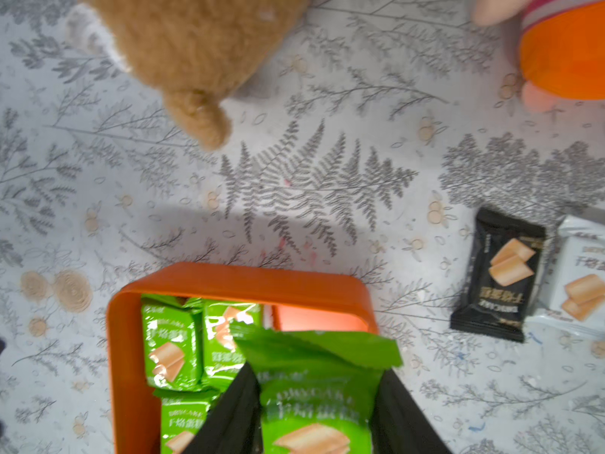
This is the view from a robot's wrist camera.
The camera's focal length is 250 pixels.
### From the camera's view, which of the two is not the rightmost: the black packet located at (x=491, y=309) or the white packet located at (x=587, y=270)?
The black packet.

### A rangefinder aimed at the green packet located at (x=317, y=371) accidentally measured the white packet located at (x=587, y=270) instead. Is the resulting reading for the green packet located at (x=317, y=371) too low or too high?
Too high.

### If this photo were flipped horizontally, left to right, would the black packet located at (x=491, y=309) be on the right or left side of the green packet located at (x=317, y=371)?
Left.

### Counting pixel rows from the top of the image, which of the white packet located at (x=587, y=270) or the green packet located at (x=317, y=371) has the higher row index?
The green packet.

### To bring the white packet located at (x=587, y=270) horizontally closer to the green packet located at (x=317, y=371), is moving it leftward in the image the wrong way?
No.

